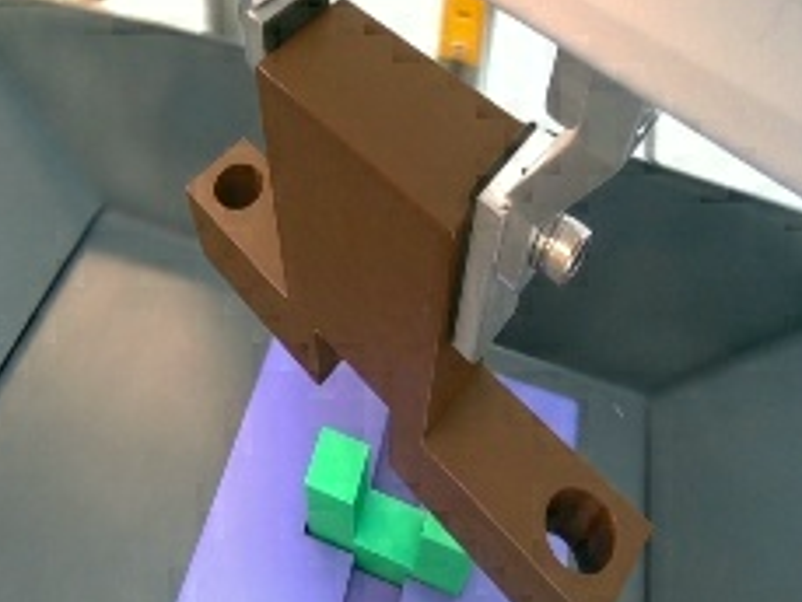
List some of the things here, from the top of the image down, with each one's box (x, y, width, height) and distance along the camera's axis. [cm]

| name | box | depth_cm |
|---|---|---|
| green plastic block | [305, 427, 66, 123] | 31.7 |
| green plastic block | [354, 490, 70, 94] | 34.6 |
| green plastic block | [413, 514, 60, 81] | 31.4 |

